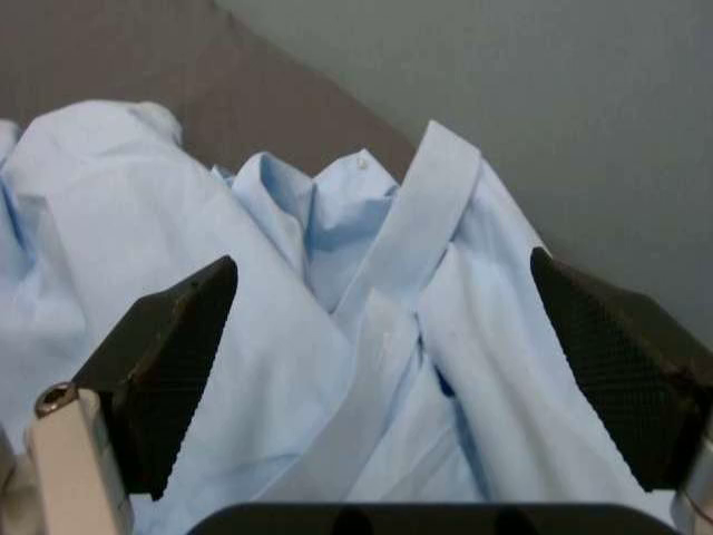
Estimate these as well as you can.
From the viewpoint of this photo, pixel (661, 244) is 16.4 inches away.
Between pixel (661, 244) and pixel (650, 129), the distance is 4.1 inches.
Looking through the camera, pixel (116, 353) is about 3.0 inches away.
In the comparison between pixel (335, 27) and pixel (32, 87), the closer to the camera is pixel (32, 87).
In camera coordinates, pixel (650, 129) has a depth of 15.1 inches.
Pixel (420, 49) appears at a camera distance of 18.4 inches.
Measured in 3D, the distance from pixel (335, 27) to pixel (420, 49) is 5.1 inches.
